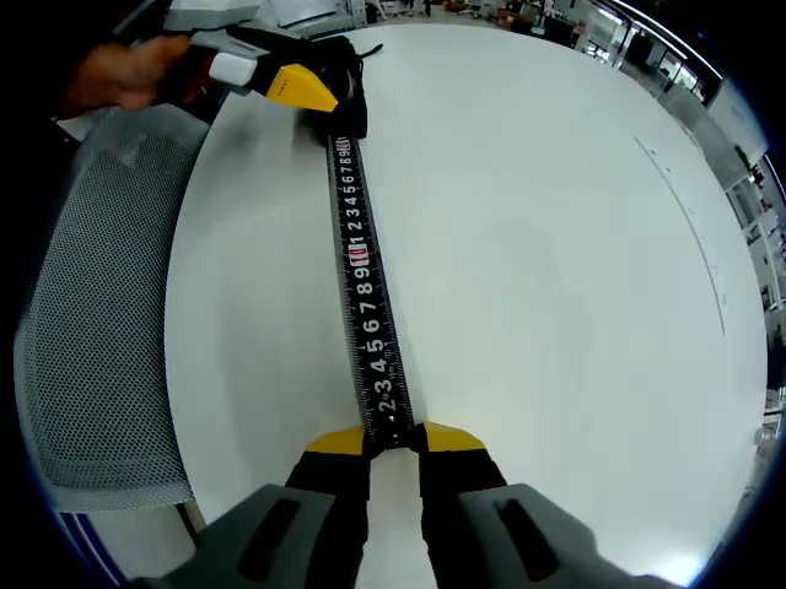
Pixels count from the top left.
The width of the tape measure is 22 mm.
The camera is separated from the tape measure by 121 mm.
